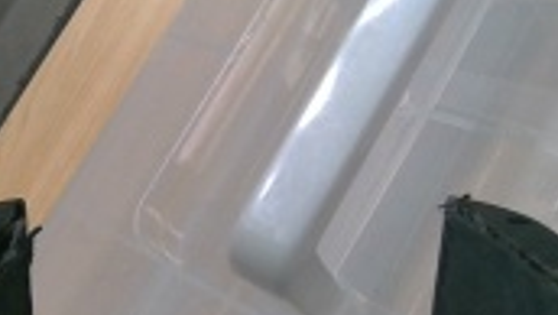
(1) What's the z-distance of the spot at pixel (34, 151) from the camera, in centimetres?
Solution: 49.4 centimetres, roughly.
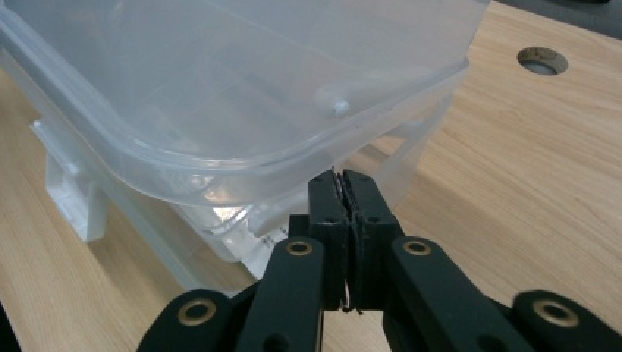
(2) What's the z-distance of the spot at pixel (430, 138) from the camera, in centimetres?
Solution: 29.6 centimetres, roughly.
